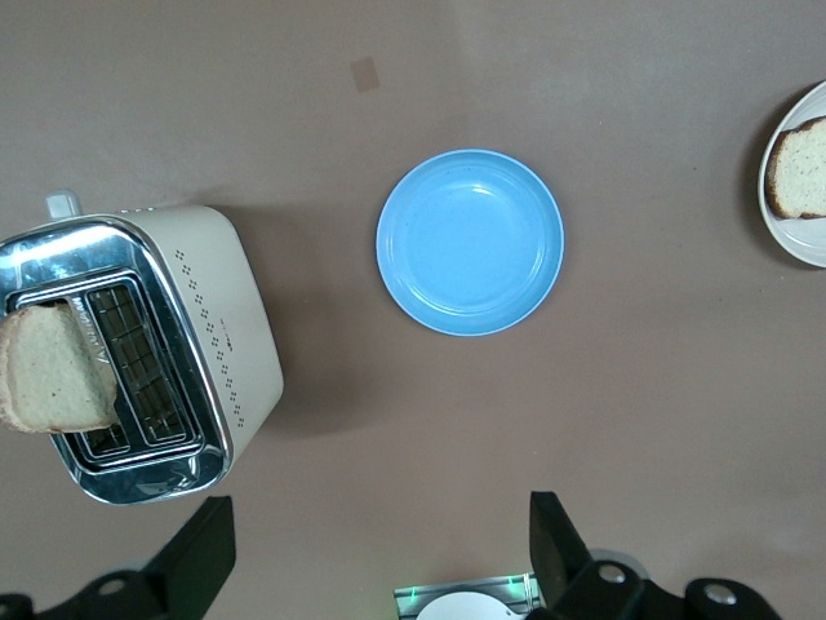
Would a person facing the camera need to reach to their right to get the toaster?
yes
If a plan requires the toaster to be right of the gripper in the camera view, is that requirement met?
no
